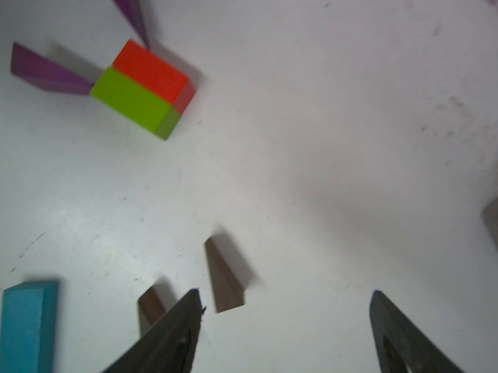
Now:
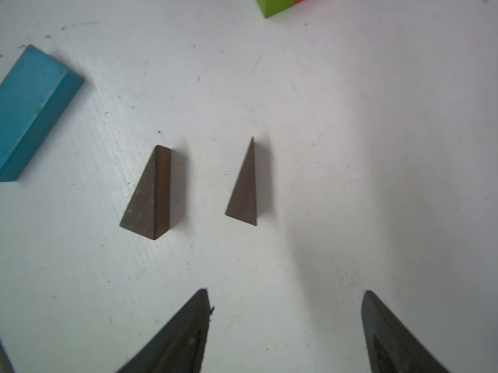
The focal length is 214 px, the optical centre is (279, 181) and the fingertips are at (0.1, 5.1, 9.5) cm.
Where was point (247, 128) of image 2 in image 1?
[200, 230]
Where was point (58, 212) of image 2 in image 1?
out of view
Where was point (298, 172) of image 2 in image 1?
[257, 233]
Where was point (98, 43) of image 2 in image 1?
[53, 248]
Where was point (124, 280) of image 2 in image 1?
out of view
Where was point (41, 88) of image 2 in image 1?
[30, 316]
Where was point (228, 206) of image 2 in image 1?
[216, 305]
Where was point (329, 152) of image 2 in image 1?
[273, 201]
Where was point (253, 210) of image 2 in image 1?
[237, 292]
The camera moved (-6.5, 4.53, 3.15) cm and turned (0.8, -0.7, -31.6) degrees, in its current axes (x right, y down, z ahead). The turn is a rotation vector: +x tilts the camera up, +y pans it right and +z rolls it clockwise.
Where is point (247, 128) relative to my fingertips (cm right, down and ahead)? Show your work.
Match in image 1: (200, 230)
Lens distortion: small
With the camera's turn undone = (200, 230) rotated by (-0.8, 0.7, 31.6) degrees = (188, 185)
Parallax in x = 188 - 247 = -59 px
Pixels from centre = 188 - 279 = -91 px
Depth = (focal length * move right - pixels from centre * move ahead) / parallax = (214 * (-6.5) - (-91) * 3.15) / (-59) = (-1391 - (-286.65)) / (-59) = -1104.35 / (-59) = 18.7 cm
Right of the camera ~ -2.8 cm
Down from the camera ~ -4.3 cm
Offset = (right, down, depth) - fingertips = (-2.8, -4.3, 18.7) - (0.1, 5.1, 9.5) = (-2.9, -9.4, 9.2) cm
Between the fingers? no
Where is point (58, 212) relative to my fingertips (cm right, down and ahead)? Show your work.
Match in image 1: out of view, so can't triangulate
Depth ~ 17.0 cm
Right of the camera ~ -17.6 cm
Down from the camera ~ 2.3 cm
Offset = (right, down, depth) - fingertips = (-17.6, 2.3, 17.0) - (0.1, 5.1, 9.5) = (-17.7, -2.8, 7.5) cm
Between the fingers? no
